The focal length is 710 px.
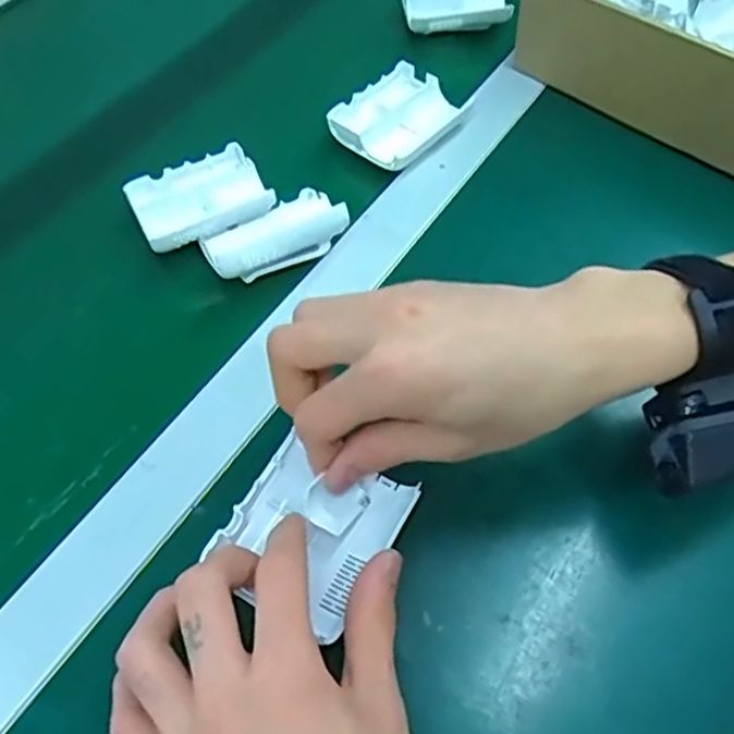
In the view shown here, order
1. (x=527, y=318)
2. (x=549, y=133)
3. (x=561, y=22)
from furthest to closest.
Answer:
1. (x=549, y=133)
2. (x=561, y=22)
3. (x=527, y=318)

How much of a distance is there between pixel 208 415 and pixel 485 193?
1.054ft

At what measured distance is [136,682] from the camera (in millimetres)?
256

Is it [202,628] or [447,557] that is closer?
[202,628]

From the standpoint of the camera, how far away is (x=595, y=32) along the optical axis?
452mm

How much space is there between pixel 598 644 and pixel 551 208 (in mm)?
347

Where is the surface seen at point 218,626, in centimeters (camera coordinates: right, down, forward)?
(-5.3, 9.3, 25.3)

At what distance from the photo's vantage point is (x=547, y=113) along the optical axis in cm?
52.1

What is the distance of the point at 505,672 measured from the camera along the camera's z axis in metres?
0.299

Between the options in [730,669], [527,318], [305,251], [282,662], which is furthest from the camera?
[305,251]

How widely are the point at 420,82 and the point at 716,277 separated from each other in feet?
0.926

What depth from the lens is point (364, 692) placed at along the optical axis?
0.255m

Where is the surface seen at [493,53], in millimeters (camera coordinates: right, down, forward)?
(102, -251, 566)

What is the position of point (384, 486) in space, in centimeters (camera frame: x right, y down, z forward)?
(0.8, 5.6, 33.2)

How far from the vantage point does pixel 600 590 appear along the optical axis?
0.319 meters

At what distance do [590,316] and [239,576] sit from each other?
0.572ft

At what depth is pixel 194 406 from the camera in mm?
370

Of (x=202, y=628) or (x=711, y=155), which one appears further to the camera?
(x=711, y=155)

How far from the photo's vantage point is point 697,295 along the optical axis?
0.275 metres

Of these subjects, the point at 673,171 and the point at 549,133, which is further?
the point at 549,133

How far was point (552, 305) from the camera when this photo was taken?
287 mm

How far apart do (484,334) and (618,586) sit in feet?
0.466
